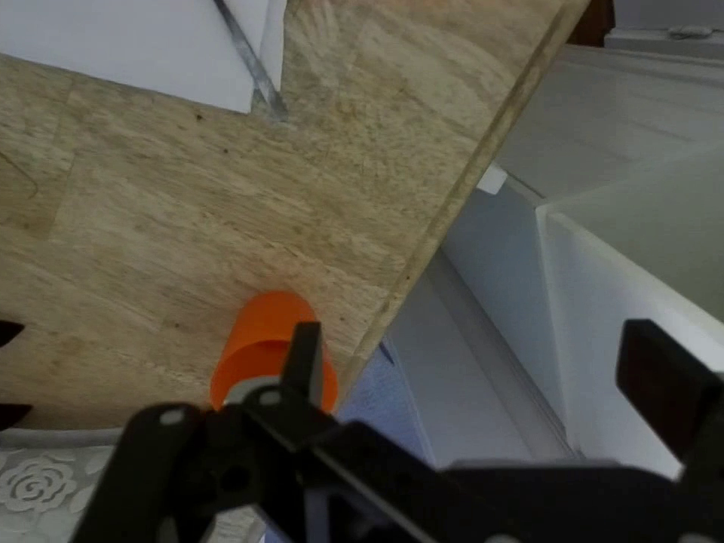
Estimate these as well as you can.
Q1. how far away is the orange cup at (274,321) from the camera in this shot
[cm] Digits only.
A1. 34.4

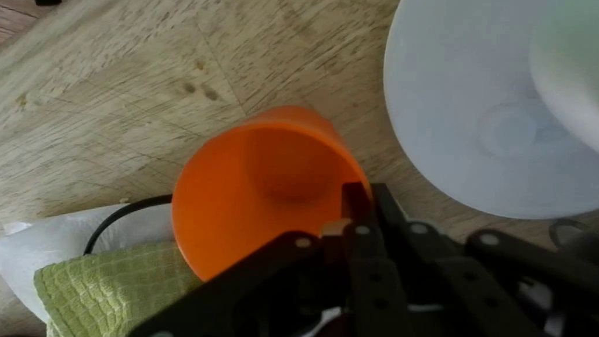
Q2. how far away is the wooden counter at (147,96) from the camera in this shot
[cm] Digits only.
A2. 26.2

